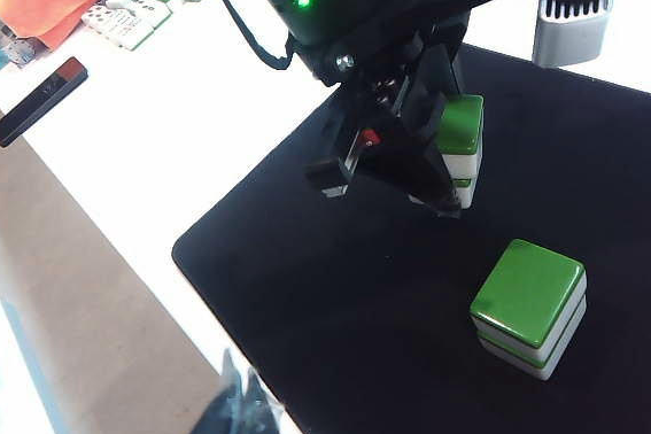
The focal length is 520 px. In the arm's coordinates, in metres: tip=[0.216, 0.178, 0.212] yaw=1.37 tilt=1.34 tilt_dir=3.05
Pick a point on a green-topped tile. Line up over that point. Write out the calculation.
Green-topped tile: pixel (521, 299)
Where the gripper would land: below the image
Error right in the image ~ 0.052 m
Error up in the image ~ 0.082 m
Image right, in the arm's axes = (cos(yaw), sin(yaw)) = (cos(1.37), sin(1.37)) = (0.199, 0.980)
Image up, in the arm's axes = (-sin(yaw), cos(yaw)) = (-0.980, 0.199)
Move = error right * image right + error up * image up = 0.052 * (0.199, 0.980) + 0.082 * (-0.980, 0.199) = (-0.070, 0.067) m
New position = tip + move = (0.216, 0.178) + (-0.070, 0.067) = (0.146, 0.245) m
Distance to move = sqrt((-0.070)**2 + 0.067**2) = 0.097 m
Lined up already (within 0.02 m)? 0.097 >= 0.02, so no
